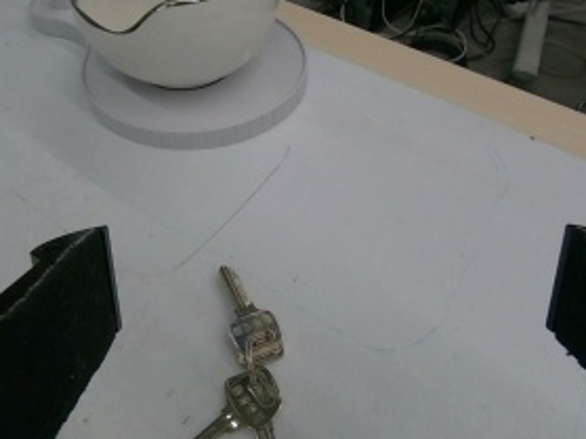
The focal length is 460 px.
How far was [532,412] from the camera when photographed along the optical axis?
21.1cm

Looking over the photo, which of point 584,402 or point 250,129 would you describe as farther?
point 250,129

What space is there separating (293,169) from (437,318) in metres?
0.127

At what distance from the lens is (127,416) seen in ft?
0.661

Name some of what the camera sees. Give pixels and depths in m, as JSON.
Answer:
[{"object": "white eggshell-shaped bowl", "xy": [173, 24], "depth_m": 0.253}]

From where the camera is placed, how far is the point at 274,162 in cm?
30.0

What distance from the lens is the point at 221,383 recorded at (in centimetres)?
21.3

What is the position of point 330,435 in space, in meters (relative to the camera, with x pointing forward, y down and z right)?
(0.201, 0.096, 0.017)

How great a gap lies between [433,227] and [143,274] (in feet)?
0.551

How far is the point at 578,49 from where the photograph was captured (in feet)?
5.055

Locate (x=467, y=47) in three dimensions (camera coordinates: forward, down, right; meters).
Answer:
(1.548, -0.579, 0.586)

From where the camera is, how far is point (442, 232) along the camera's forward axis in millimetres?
271

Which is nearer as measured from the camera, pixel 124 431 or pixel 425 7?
pixel 124 431

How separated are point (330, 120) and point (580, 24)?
1757 mm

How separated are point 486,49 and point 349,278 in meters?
1.567

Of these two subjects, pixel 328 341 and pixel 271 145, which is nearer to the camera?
pixel 328 341

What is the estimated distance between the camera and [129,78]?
1.069 feet

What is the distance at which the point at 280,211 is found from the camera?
276 millimetres
